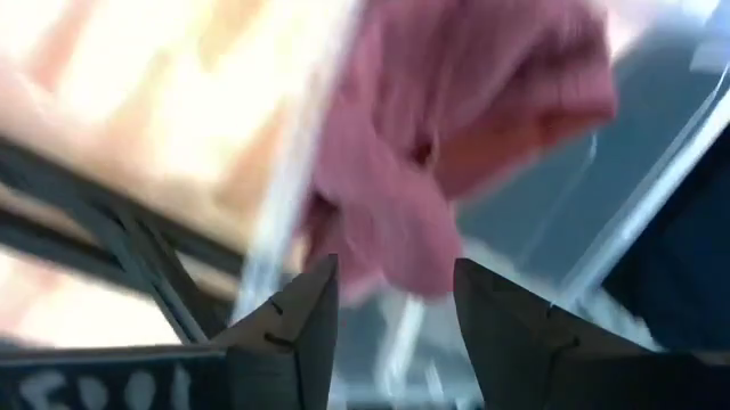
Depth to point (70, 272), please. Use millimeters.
Around 303 millimeters
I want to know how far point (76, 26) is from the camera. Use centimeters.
Around 21.7 centimeters
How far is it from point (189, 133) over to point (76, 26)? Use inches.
Around 3.3 inches
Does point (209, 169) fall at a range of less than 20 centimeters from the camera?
No
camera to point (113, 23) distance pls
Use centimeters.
Around 22.0 centimeters
